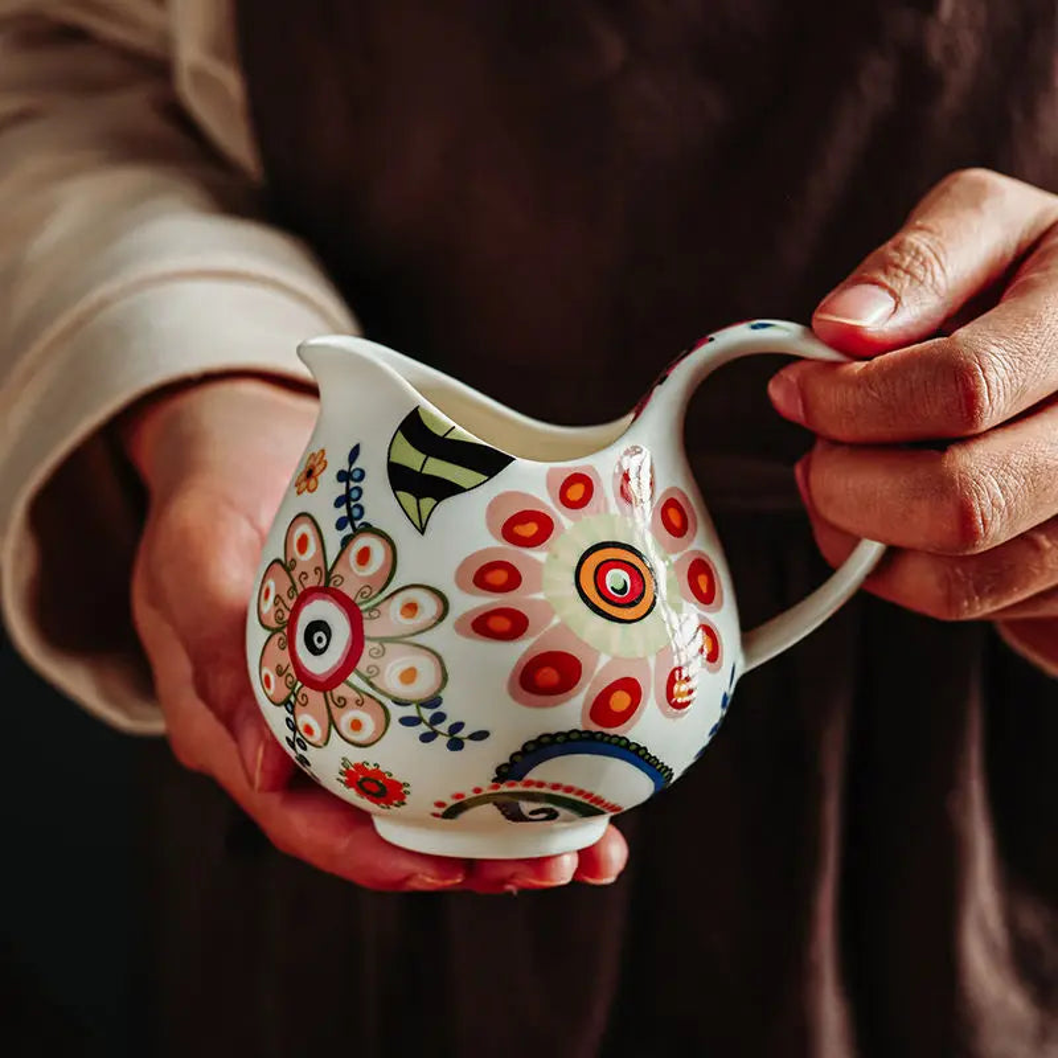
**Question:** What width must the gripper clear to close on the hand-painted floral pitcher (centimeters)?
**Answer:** 11.2 centimeters

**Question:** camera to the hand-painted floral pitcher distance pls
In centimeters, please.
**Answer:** 33.5 centimeters

